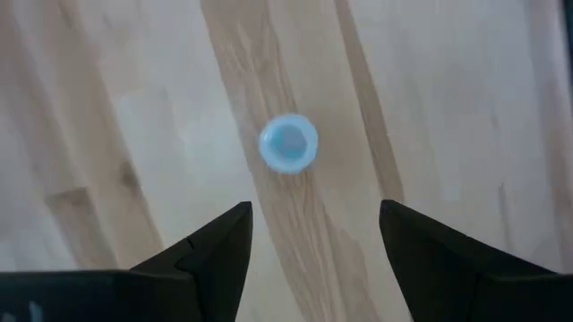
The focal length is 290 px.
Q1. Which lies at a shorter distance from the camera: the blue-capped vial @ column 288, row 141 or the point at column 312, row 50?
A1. The blue-capped vial @ column 288, row 141

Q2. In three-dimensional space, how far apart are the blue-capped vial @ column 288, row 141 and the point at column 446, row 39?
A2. 14.0 cm

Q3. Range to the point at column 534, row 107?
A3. 20.3 cm

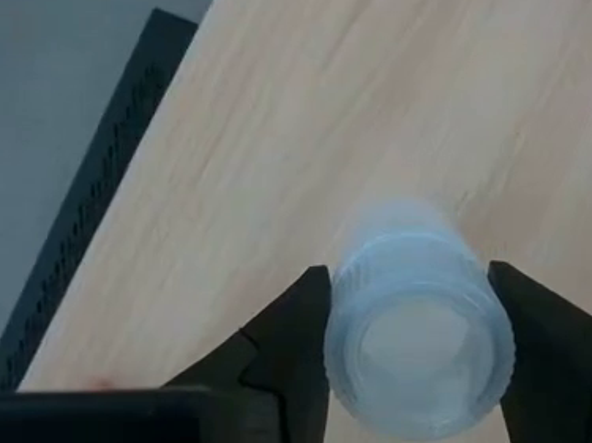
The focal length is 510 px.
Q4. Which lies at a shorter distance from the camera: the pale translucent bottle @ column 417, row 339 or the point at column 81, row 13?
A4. The pale translucent bottle @ column 417, row 339

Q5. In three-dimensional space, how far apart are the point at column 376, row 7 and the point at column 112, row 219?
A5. 11.7 cm

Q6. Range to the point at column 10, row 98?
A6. 120.0 cm

